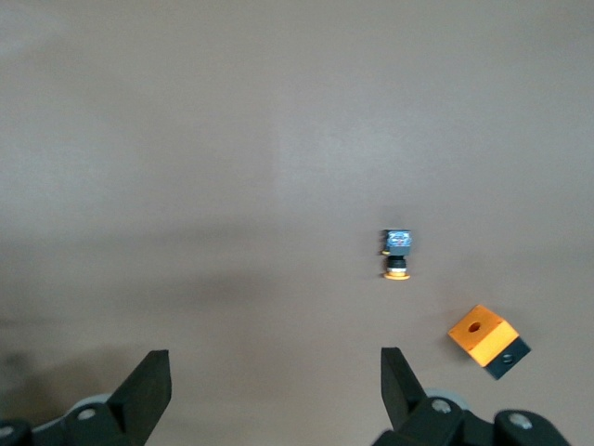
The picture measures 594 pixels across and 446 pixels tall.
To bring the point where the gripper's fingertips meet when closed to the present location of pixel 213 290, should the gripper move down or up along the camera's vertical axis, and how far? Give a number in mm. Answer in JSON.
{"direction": "down", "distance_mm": 47}

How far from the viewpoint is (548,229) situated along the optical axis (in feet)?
1.918

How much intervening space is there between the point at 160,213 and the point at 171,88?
19.1cm

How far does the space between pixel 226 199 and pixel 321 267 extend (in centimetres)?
18.6

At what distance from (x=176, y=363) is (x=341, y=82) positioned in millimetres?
524

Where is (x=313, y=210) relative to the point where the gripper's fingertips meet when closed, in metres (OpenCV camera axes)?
(0.033, -0.082, 0.408)

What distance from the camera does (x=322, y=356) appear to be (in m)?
0.600

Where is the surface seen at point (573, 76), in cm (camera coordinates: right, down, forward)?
(42.9, -23.1, 55.7)

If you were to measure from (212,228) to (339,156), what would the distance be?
0.230 metres

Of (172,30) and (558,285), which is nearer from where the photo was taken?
(172,30)

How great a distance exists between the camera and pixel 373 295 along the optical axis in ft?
1.936

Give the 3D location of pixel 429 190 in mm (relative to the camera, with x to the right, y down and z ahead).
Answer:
(208, -54, 572)

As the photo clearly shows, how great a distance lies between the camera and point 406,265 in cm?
58.7

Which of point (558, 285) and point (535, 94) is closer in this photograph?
point (535, 94)

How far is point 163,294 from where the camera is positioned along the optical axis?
1.902ft

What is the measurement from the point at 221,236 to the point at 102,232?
0.617 ft

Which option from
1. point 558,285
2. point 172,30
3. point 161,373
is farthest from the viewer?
point 558,285

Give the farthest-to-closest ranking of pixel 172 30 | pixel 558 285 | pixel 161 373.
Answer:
pixel 558 285 > pixel 172 30 > pixel 161 373

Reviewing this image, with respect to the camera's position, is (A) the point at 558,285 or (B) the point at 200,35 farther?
(A) the point at 558,285

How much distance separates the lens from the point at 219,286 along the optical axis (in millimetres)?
581

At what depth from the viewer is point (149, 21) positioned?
53.1 cm

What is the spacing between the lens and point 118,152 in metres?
0.553

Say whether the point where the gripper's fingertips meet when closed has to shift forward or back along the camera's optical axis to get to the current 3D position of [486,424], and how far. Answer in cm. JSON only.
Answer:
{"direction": "back", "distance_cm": 6.0}

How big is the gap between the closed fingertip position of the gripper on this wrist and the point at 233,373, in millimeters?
485

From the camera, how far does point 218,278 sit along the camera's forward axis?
57.9cm

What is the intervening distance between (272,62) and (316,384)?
0.524 meters

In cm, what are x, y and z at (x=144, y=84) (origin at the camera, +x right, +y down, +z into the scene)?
(-23.5, -21.3, 54.1)
